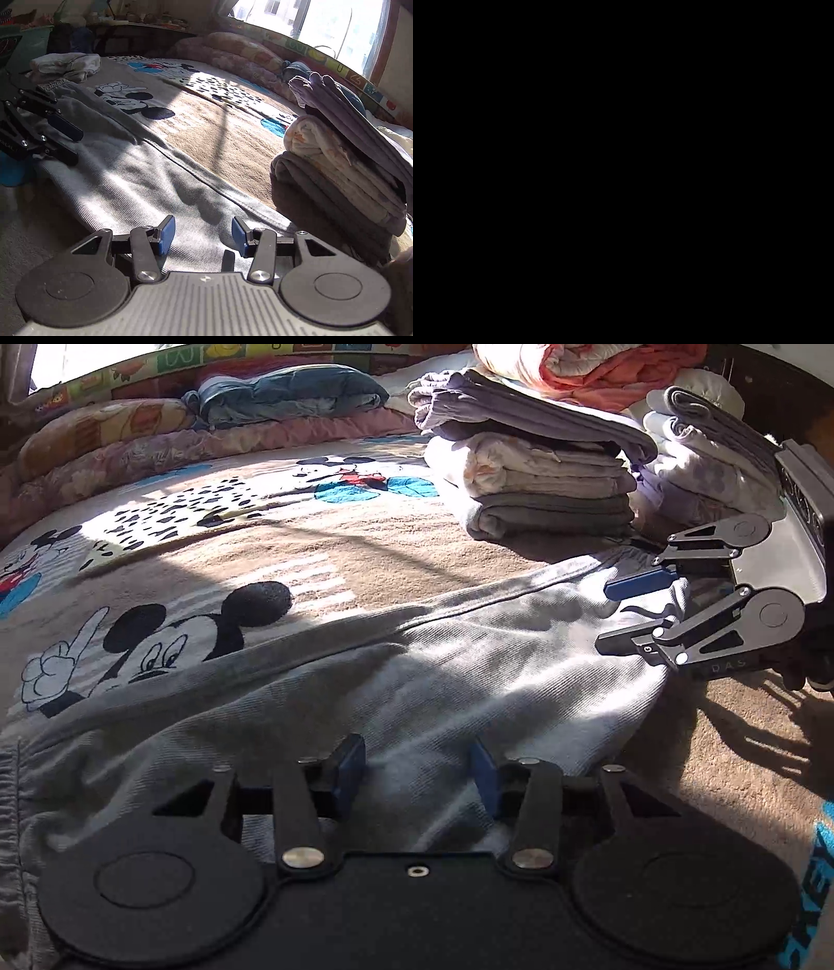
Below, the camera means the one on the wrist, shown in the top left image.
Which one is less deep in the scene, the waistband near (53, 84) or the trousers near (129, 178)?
trousers
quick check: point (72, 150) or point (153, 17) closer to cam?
point (72, 150)
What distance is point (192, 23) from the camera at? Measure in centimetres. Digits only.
146.3
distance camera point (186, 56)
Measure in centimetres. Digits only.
112.5
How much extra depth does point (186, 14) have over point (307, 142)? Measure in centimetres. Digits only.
119.6
